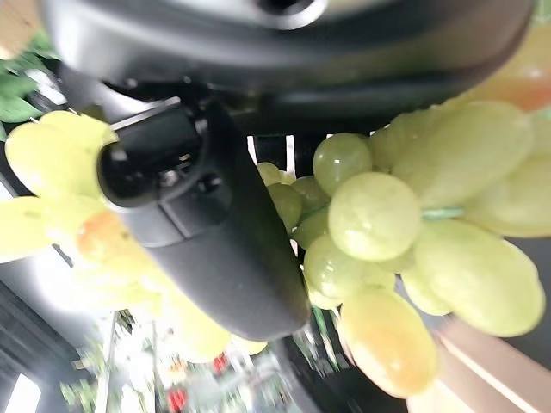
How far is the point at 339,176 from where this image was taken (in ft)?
0.282

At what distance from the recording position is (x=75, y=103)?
8.6cm

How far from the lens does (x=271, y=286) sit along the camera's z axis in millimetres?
76

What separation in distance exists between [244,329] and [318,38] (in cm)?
7.9

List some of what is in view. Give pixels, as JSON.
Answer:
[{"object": "grapes", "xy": [405, 233]}]

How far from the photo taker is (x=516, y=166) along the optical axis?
0.220 feet

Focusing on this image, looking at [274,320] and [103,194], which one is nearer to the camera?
[103,194]

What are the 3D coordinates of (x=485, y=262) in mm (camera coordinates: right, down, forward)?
(55, 13, 68)

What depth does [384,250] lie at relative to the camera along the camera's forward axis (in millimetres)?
68

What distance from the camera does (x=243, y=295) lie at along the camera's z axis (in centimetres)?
7.3

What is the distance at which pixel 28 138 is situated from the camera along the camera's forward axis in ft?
0.284

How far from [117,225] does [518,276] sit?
110 millimetres

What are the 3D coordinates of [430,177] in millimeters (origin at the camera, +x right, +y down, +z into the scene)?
(42, -10, 71)

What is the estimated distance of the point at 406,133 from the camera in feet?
0.247

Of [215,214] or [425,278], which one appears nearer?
[215,214]

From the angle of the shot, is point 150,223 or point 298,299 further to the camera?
point 298,299

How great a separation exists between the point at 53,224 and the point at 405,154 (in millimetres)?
112

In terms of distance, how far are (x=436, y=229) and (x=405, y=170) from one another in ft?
0.071
